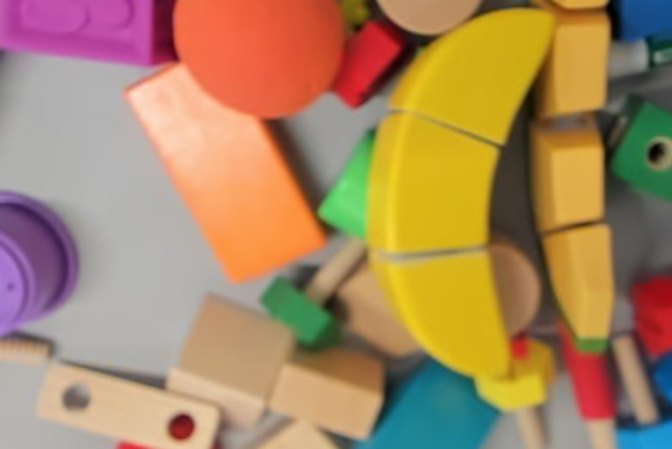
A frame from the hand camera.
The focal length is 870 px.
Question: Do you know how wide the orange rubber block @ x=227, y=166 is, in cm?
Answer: 5

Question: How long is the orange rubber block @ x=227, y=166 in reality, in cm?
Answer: 9

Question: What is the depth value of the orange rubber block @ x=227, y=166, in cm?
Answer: 36

